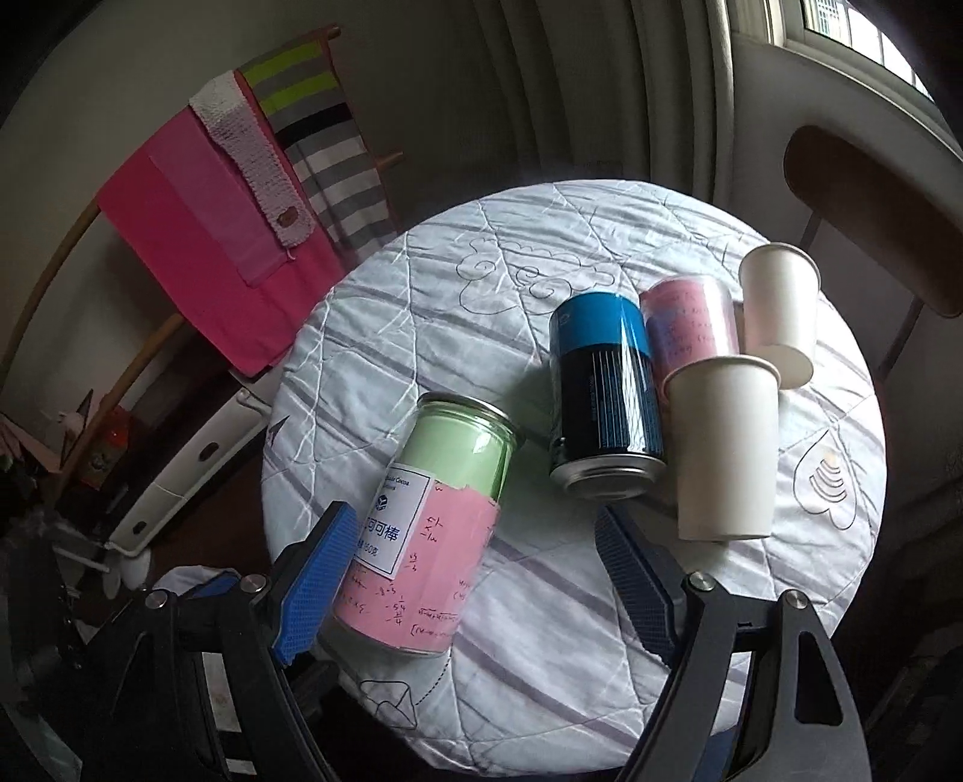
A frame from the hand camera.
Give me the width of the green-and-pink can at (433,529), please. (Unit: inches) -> about 2.4 in
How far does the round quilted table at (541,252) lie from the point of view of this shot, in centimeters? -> about 32.7 cm
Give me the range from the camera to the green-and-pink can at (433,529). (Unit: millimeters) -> about 166 mm
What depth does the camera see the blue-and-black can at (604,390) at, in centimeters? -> about 17.7 cm
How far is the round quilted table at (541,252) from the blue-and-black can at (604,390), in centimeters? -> about 20.6 cm
